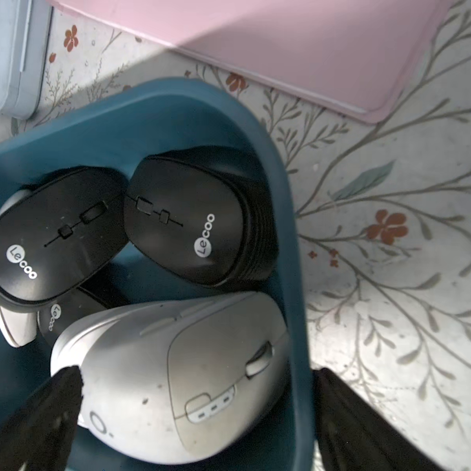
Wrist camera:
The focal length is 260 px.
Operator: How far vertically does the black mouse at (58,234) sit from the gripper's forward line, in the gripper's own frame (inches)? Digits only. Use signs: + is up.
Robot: +0.7
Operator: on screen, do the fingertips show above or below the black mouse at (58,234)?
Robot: below
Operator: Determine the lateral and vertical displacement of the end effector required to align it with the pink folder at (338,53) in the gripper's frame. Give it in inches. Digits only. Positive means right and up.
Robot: [+2.6, +4.0]
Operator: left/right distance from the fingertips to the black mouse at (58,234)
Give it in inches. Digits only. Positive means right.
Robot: -3.2
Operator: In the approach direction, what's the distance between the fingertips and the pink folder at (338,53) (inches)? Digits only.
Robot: 3.4
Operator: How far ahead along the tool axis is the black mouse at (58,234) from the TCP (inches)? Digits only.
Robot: 2.8
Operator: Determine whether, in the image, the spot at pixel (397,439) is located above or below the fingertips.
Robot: below
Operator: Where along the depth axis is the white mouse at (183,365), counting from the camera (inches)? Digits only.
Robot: 4.1
